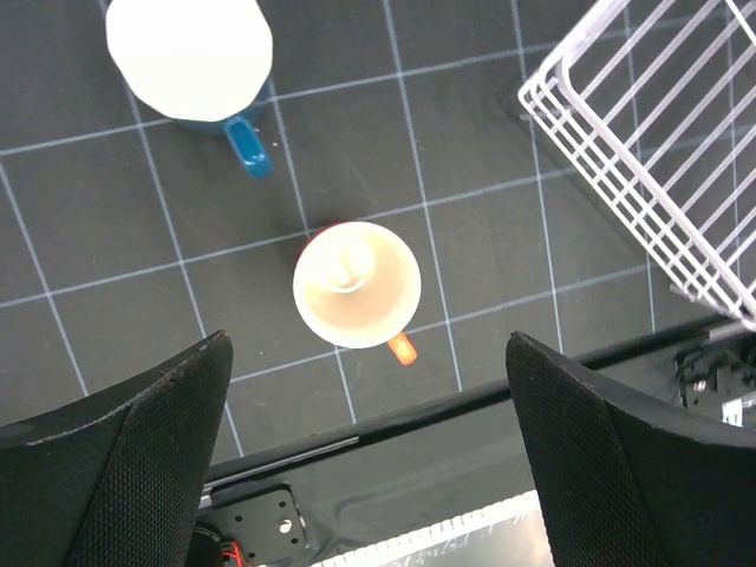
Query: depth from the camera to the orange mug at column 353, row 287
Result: 15.3 inches
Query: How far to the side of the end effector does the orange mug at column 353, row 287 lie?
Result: left: 0.6 inches
